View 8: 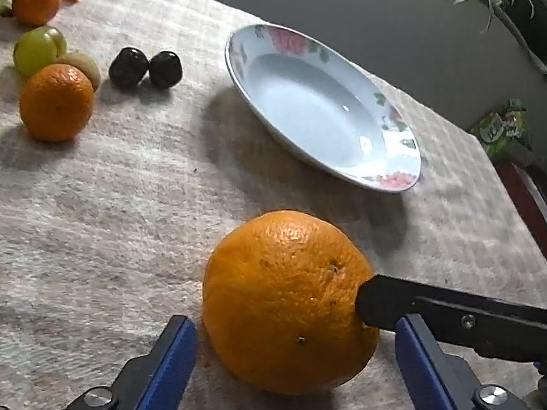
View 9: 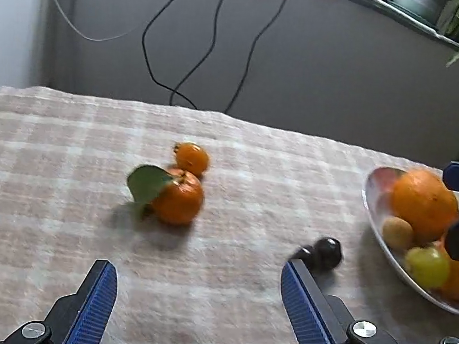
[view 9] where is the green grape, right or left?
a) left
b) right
b
